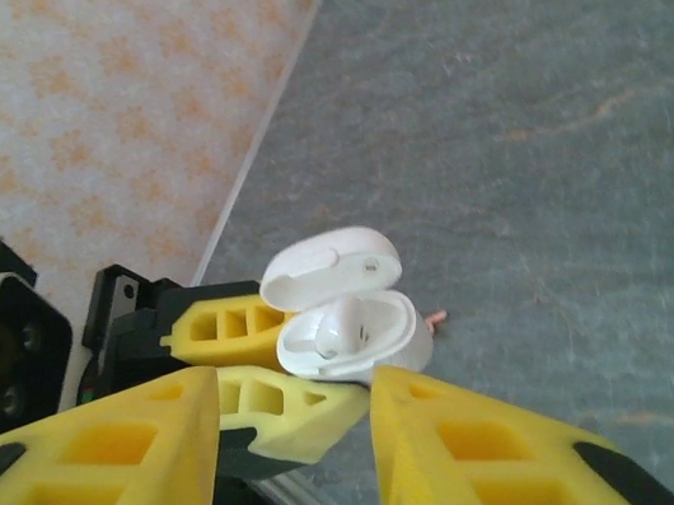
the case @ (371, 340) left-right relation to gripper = right
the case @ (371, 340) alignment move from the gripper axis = right: 2.2 cm; down: 2.8 cm
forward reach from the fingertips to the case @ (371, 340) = 4.5 cm
